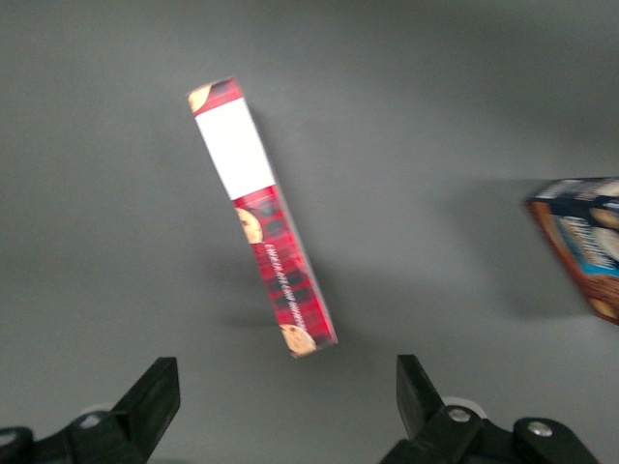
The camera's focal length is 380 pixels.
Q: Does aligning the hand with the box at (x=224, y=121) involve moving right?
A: no
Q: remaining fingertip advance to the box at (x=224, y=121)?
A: 0.155 m
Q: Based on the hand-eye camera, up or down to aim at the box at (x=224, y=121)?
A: up
